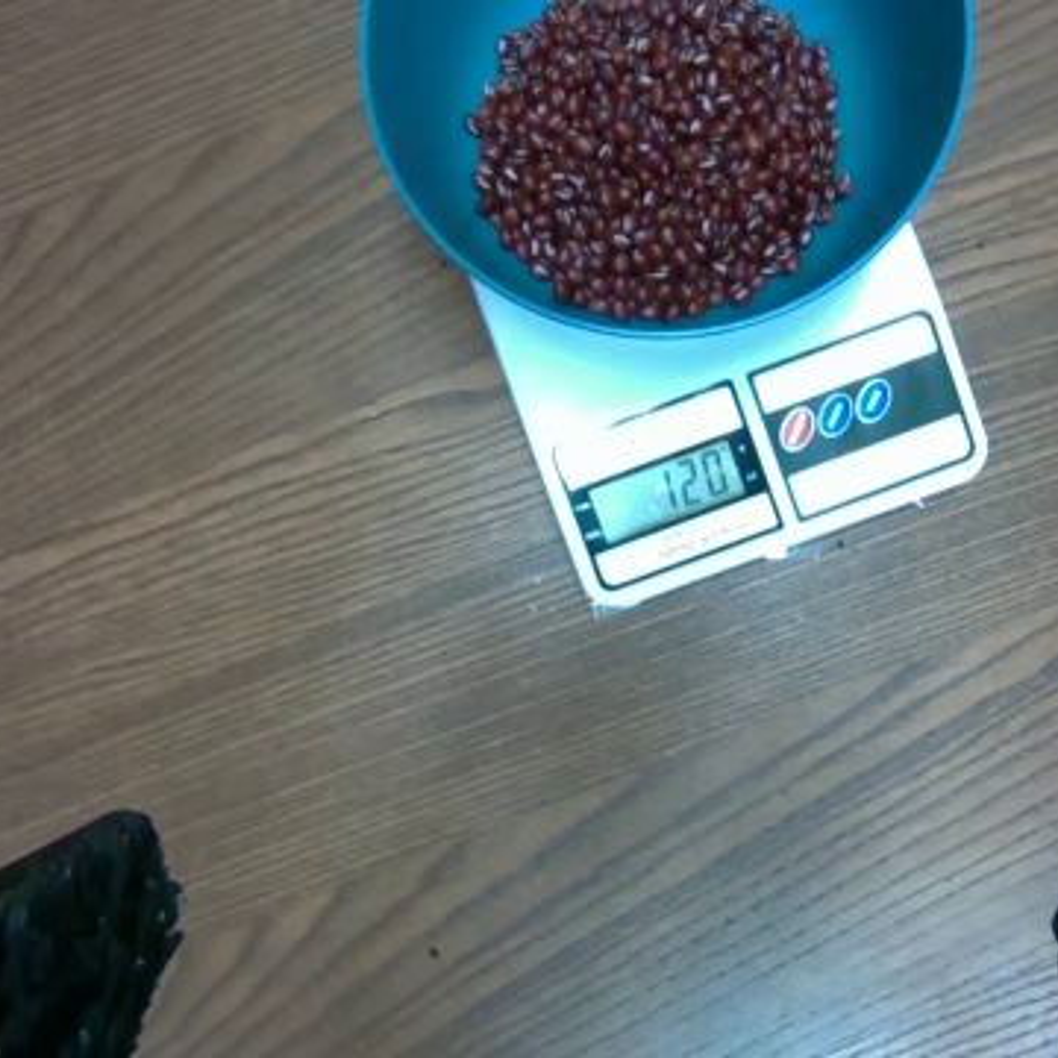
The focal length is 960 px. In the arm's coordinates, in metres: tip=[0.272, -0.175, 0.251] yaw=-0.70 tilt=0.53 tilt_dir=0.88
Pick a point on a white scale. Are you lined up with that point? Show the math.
White scale: at (856, 415)
Spot straight below the gripper: (641, 672)
Gap right in the image ~ 0.076 m
Gap up in the image ~ 0.091 m
Image right, in the arm's axes = (cos(yaw), sin(yaw)) = (cos(-0.70), sin(-0.70)) = (0.765, -0.644)
Image up, in the arm's axes = (-sin(yaw), cos(yaw)) = (0.644, 0.765)
Move = gap right * image right + gap up * image up = 0.076 * (0.765, -0.644) + 0.091 * (0.644, 0.765) = (0.117, 0.021) m
Target = tip + move = (0.272, -0.175) + (0.117, 0.021) = (0.389, -0.154) m
Length of the move = sqrt(0.117**2 + 0.021**2) = 0.119 m
Lined up (within 0.02 m)? 0.119 >= 0.02, so no
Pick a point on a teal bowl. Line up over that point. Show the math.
Teal bowl: at (915, 92)
Spot straight below the gripper: (641, 672)
Gap right in the image ~ 0.082 m
Gap up in the image ~ 0.179 m
Image right, in the arm's axes = (cos(yaw), sin(yaw)) = (cos(-0.70), sin(-0.70)) = (0.765, -0.644)
Image up, in the arm's axes = (-sin(yaw), cos(yaw)) = (0.644, 0.765)
Move = gap right * image right + gap up * image up = 0.082 * (0.765, -0.644) + 0.179 * (0.644, 0.765) = (0.178, 0.084) m
Target = tip + move = (0.272, -0.175) + (0.178, 0.084) = (0.450, -0.091) m
Length of the move = sqrt(0.178**2 + 0.084**2) = 0.197 m
Already lined up (within 0.02 m)? 0.197 >= 0.02, so no
